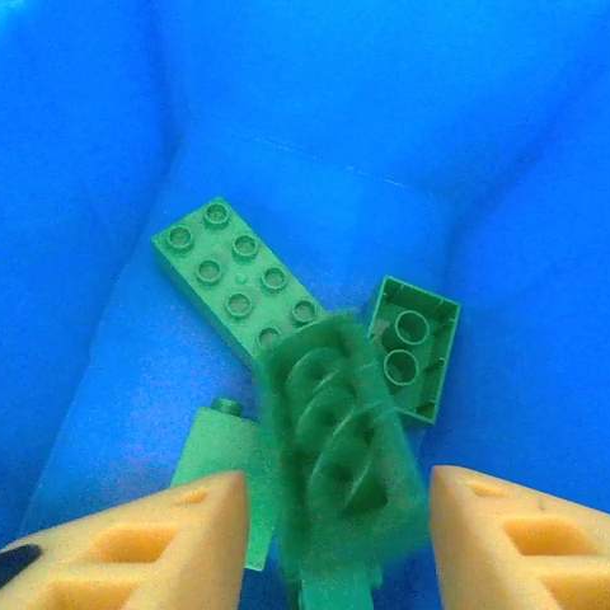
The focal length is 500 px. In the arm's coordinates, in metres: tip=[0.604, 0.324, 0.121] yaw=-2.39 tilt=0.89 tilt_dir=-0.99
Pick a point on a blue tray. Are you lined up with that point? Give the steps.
Blue tray: pixel (370, 88)
Spot straight below the gripper: (287, 512)
Error right in the picture ~ 0.021 m
Error up in the picture ~ 0.142 m
Picture right, in the arm's axes = (cos(yaw), sin(yaw)) = (cos(-2.39), sin(-2.39)) = (-0.731, -0.683)
Picture up, in the arm's axes = (-sin(yaw), cos(yaw)) = (0.683, -0.731)
Move = error right * picture right + error up * picture up = 0.021 * (-0.731, -0.683) + 0.142 * (0.683, -0.731) = (0.082, -0.118) m
Target = tip + move = (0.604, 0.324) + (0.082, -0.118) = (0.686, 0.206) m
Length of the move = sqrt(0.082**2 + (-0.118)**2) = 0.144 m
Lined up (within 0.02 m)? 0.144 >= 0.02, so no
